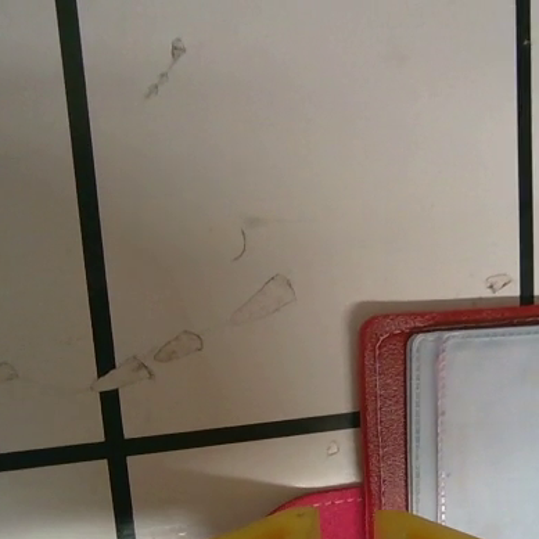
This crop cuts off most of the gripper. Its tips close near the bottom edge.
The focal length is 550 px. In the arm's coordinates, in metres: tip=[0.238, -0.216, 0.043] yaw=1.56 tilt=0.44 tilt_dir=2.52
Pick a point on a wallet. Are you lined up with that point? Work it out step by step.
Wallet: pixel (385, 416)
Spot straight below the gripper: (305, 466)
Gap right in the image ≈ 0.018 m
Gap up in the image ≈ 0.012 m
Image right, in the arm's axes = (cos(yaw), sin(yaw)) = (cos(1.56), sin(1.56)) = (0.011, 1.000)
Image up, in the arm's axes = (-sin(yaw), cos(yaw)) = (-1.000, 0.011)
Move = gap right × image right + gap up × image up = 0.018 × (0.011, 1.000) + 0.012 × (-1.000, 0.011) = (-0.012, 0.018) m
Target = tip + move = (0.238, -0.216) + (-0.012, 0.018) = (0.226, -0.198) m
Length of the move = √((-0.012)² + 0.018²) = 0.022 m
Lined up (within 0.02 m)? 0.022 ≥ 0.02, so no
